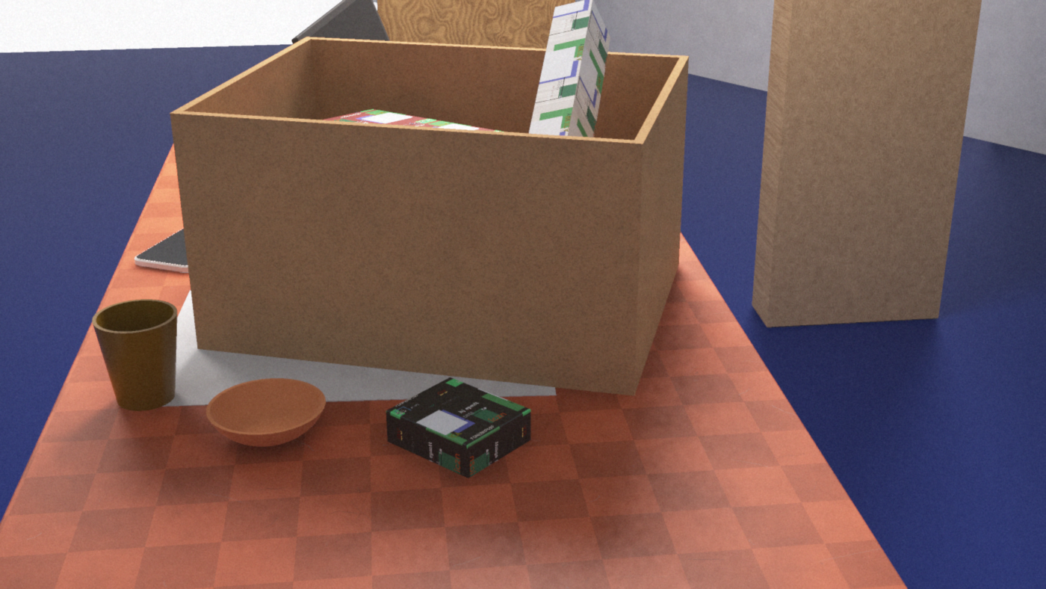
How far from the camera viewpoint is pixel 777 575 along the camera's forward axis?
2.808ft

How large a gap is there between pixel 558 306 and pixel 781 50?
72.85 inches

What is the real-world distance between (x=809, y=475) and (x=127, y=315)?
1.875 ft

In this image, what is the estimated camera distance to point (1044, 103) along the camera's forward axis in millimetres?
4137

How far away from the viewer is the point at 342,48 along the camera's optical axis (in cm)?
133.9

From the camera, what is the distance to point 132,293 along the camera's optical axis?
1.29 m

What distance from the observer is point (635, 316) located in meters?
1.06

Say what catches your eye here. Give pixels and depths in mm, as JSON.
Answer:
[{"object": "cup", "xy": [139, 351], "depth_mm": 1037}, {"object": "box", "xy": [571, 72], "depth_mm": 1136}]

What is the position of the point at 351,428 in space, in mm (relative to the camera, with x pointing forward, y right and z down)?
(1039, -138, 108)

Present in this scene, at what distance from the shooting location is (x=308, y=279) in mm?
1117

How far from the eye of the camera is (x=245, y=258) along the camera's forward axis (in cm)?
112.3

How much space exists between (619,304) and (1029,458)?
1669 millimetres

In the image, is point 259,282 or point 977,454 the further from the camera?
point 977,454

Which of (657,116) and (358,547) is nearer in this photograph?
(358,547)

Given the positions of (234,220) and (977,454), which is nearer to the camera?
(234,220)

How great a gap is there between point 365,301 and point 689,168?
3051mm

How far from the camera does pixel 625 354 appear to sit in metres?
1.07

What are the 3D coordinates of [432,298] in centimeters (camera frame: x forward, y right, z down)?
(109.5, -7.6, 0.3)
